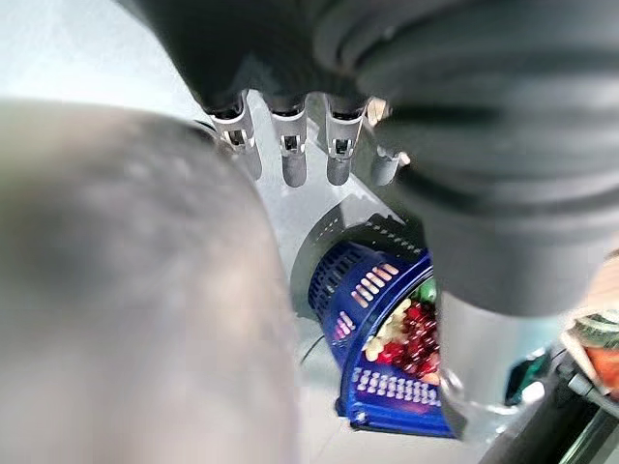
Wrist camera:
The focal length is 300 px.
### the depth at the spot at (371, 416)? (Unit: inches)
approximately 20.4 inches

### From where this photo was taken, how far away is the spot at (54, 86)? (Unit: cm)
approximately 50.9 centimeters

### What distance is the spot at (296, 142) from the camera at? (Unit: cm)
approximately 17.1 centimeters

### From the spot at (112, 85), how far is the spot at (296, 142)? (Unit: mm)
approximately 553 millimeters

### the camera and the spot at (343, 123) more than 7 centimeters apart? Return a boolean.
true

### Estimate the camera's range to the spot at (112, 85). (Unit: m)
approximately 0.534 meters

